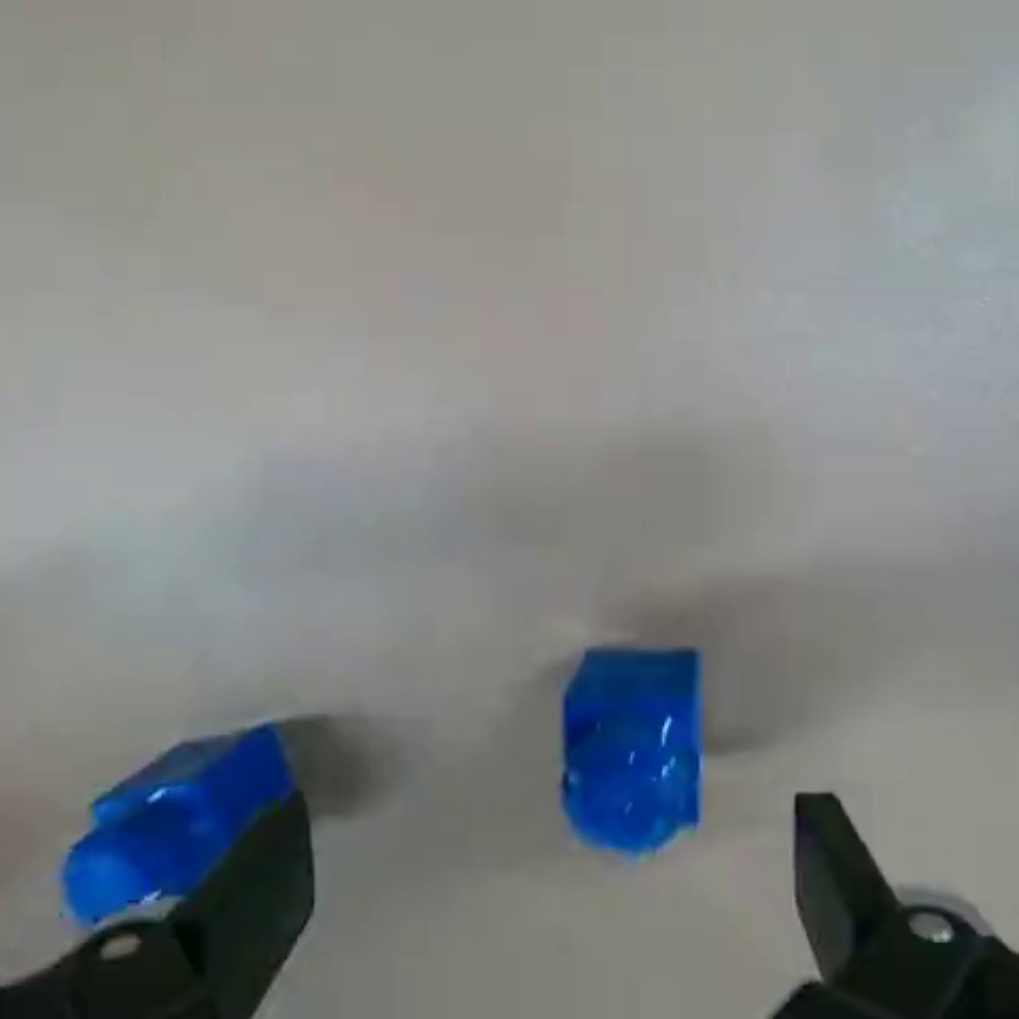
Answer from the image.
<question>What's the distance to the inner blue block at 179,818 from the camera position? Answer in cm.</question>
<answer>Maybe 20.0 centimetres.</answer>
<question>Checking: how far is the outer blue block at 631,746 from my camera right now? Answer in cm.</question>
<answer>Around 17.9 centimetres.</answer>
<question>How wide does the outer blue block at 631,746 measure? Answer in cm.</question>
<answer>Just about 3.2 centimetres.</answer>
